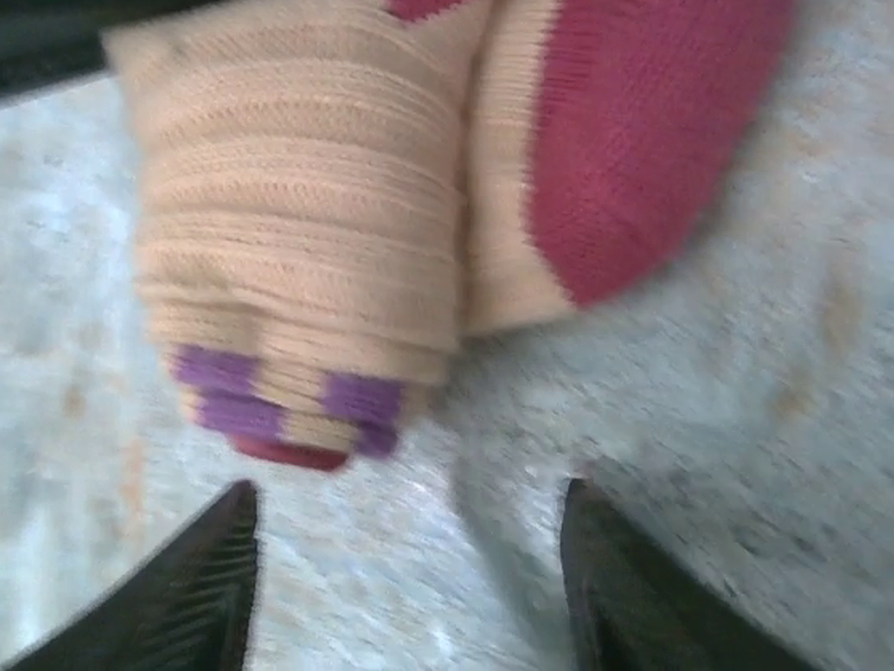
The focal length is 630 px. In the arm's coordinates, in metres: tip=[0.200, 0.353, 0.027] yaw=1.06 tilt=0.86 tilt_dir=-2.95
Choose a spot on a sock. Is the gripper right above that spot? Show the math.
Sock: pixel (296, 113)
Going straight down, the gripper lands at: (476, 499)
Error right in the picture ~ -0.004 m
Error up in the picture ~ 0.058 m
Picture right, in the arm's axes = (cos(yaw), sin(yaw)) = (cos(1.06), sin(1.06)) = (0.489, 0.872)
Picture up, in the arm's axes = (-sin(yaw), cos(yaw)) = (-0.872, 0.489)
Move = error right * picture right + error up * picture up = -0.004 * (0.489, 0.872) + 0.058 * (-0.872, 0.489) = (-0.053, 0.025) m
New position = tip + move = (0.200, 0.353) + (-0.053, 0.025) = (0.147, 0.378) m
Distance to move = sqrt((-0.053)**2 + 0.025**2) = 0.059 m
Lined up (within 0.02 m)? 0.059 >= 0.02, so no
